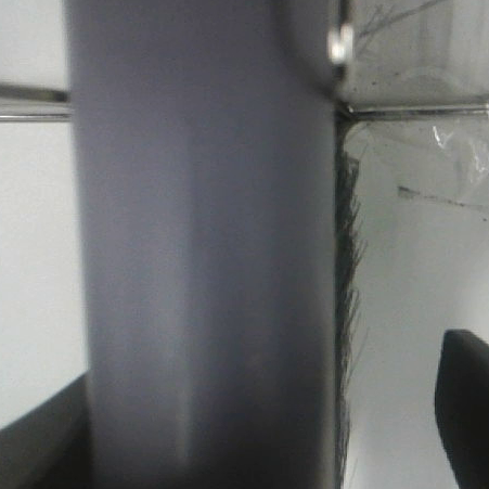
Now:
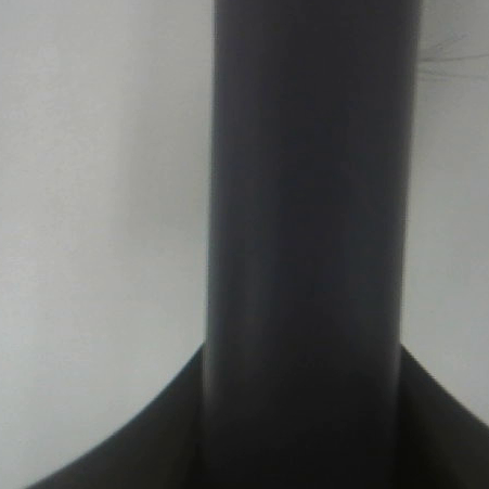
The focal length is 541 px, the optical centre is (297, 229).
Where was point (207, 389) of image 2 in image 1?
on the gripper
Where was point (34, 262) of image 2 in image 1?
out of view
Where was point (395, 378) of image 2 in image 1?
on the gripper
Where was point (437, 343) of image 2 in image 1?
out of view
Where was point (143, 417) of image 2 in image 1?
on the gripper
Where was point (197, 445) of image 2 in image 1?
on the gripper
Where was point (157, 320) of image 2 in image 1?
out of view
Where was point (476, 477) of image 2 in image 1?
on the gripper
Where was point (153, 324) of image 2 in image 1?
out of view
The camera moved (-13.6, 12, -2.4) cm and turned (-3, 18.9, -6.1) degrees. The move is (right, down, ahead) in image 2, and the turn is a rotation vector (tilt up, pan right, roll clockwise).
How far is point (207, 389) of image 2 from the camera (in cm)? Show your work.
In image 1: it moves with the camera, so can't triangulate
Estimated depth ≈ 9.0 cm
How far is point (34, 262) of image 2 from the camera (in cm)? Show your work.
In image 1: out of view, so can't triangulate
Estimated depth ≈ 19.9 cm
